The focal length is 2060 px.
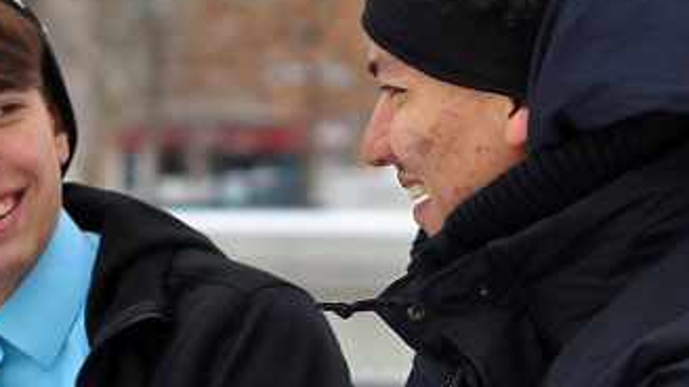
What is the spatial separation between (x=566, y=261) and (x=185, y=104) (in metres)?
38.9

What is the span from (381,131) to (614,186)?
0.96ft

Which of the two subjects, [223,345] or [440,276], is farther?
[223,345]

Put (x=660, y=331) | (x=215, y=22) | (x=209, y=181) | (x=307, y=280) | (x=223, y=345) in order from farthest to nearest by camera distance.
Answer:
(x=209, y=181) > (x=215, y=22) > (x=307, y=280) > (x=223, y=345) > (x=660, y=331)

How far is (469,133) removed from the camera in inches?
80.2

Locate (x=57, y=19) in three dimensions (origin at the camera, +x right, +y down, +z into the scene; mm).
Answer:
(-5768, -3485, 41409)

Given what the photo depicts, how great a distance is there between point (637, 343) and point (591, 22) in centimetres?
29

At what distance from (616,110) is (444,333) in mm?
294

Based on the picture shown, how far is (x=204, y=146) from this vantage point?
167ft

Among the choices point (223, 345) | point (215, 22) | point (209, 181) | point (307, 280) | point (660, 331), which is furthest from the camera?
point (209, 181)

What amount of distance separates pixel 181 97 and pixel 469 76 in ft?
118

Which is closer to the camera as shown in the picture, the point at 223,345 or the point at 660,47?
the point at 660,47

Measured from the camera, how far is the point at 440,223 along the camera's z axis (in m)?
2.07

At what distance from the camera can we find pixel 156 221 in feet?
10.0

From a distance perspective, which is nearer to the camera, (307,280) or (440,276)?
(440,276)

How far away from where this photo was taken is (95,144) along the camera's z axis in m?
30.3

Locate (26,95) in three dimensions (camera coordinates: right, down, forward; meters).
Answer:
(-0.46, -0.14, 2.97)

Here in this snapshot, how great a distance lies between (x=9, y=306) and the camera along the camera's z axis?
293cm

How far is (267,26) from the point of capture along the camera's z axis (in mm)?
33328

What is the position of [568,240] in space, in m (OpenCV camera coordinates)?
(0.21, 0.04, 1.94)

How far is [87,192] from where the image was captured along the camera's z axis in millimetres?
3187

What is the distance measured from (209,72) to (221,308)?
33189mm

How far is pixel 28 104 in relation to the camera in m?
2.96
